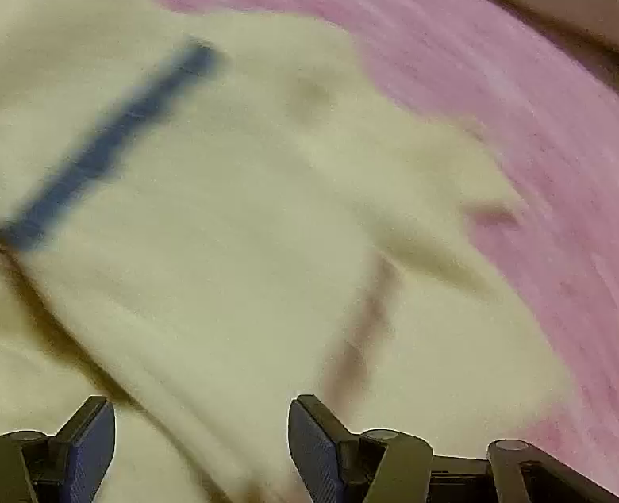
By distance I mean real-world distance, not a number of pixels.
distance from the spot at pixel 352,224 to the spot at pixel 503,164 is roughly 6.0 in
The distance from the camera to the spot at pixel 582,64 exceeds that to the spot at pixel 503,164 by 7.1 in.
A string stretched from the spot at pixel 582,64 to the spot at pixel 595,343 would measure 13.9 in.
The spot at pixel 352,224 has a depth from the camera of 10.8 in.
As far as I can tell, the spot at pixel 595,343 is 12.8 in from the camera.
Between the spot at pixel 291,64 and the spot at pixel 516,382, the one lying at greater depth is the spot at pixel 291,64.
